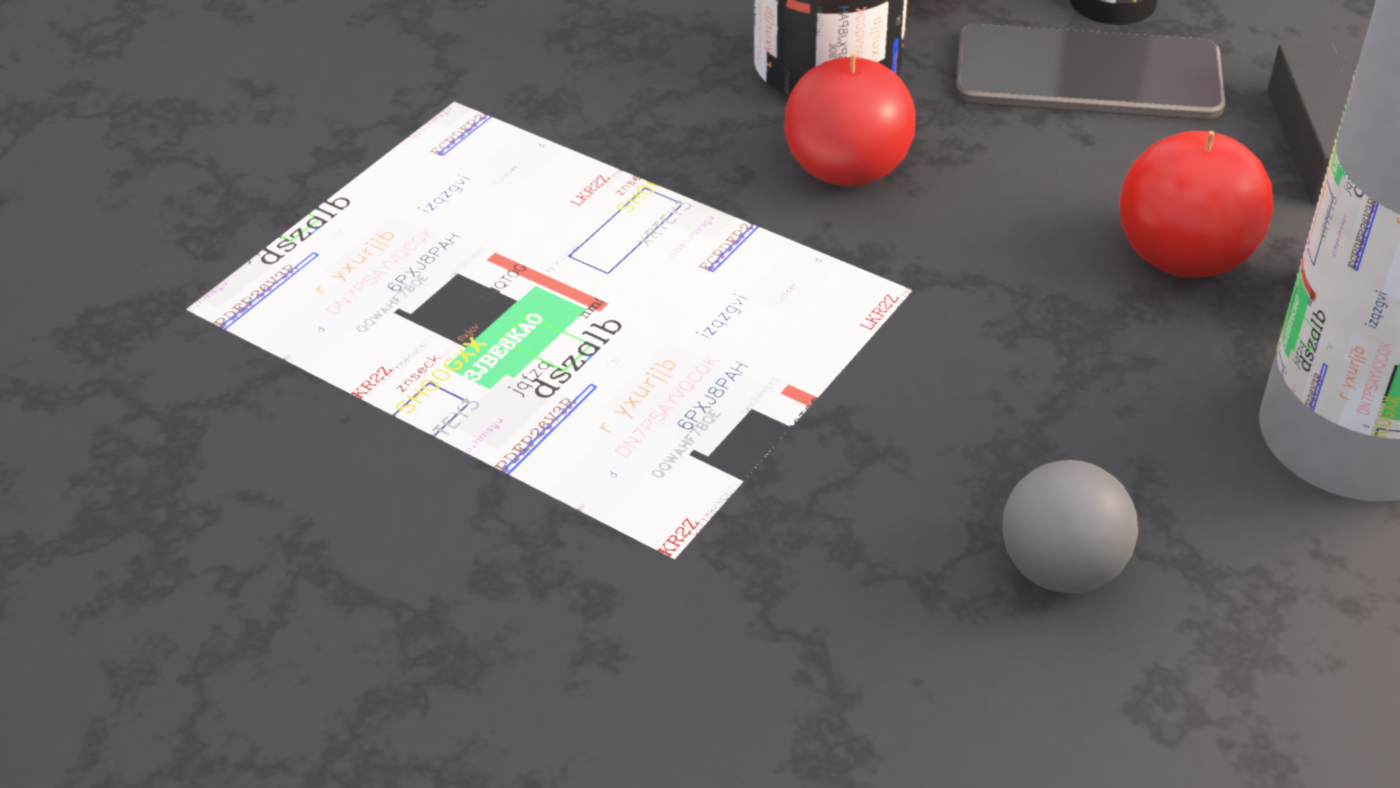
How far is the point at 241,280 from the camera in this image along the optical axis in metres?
0.927

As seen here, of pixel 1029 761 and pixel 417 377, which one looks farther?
pixel 417 377

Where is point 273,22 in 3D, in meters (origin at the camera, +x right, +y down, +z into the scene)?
(-0.257, -0.224, 1.096)

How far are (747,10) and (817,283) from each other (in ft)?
0.828

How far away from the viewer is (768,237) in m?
0.944

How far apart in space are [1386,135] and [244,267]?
55.2cm

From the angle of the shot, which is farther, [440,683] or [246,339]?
[246,339]

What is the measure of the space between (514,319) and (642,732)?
0.255m

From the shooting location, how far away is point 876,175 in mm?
951

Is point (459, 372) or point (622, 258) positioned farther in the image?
point (622, 258)

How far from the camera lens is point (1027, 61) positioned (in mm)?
1040

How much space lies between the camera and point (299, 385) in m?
0.872

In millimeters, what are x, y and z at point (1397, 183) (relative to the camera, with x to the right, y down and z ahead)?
(269, -81, 700)

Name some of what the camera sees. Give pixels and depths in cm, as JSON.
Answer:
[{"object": "ball", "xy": [1070, 526], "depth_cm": 73.6}]

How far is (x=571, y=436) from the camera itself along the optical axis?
844 millimetres

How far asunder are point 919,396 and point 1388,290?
0.220m

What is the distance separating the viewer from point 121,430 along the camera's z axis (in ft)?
2.795

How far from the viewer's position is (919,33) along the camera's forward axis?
3.531ft
